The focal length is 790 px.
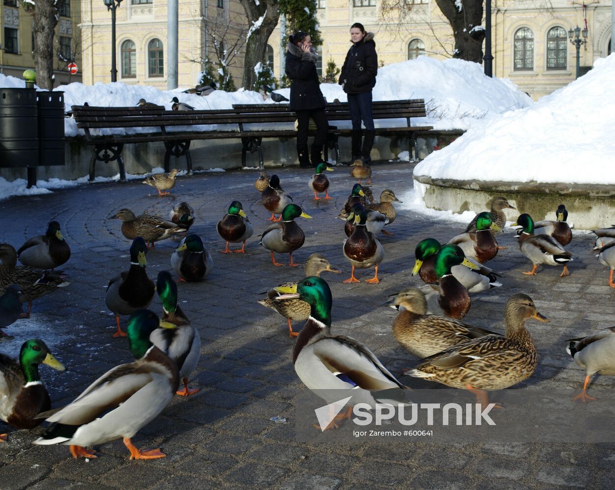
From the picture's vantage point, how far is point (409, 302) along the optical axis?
4992 millimetres

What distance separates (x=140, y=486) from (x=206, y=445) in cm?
47

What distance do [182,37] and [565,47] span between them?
27.4 m

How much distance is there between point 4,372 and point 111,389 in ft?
2.53

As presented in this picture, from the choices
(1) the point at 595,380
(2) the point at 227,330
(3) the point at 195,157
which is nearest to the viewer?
(1) the point at 595,380

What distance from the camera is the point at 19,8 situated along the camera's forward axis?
6144cm

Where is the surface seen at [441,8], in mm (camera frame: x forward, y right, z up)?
(27000, 4590, 8129)

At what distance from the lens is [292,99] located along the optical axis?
15492mm

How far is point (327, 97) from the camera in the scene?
70.4 ft

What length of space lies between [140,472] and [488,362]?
185cm

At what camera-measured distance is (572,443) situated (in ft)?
12.3

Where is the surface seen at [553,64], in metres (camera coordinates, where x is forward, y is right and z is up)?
(56.09, 17.50, 12.87)

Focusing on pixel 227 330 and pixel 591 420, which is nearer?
pixel 591 420

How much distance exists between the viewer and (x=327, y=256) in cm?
830

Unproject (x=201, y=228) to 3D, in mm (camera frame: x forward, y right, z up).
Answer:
(9992, -1338, 215)

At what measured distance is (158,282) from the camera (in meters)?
4.79

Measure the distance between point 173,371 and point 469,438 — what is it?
58.1 inches

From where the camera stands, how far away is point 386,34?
194ft

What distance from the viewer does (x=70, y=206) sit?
11.7 m

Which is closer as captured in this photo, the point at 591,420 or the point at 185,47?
the point at 591,420

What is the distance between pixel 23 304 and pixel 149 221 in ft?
7.27

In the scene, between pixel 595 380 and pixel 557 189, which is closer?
pixel 595 380

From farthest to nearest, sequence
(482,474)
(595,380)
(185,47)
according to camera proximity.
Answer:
(185,47), (595,380), (482,474)
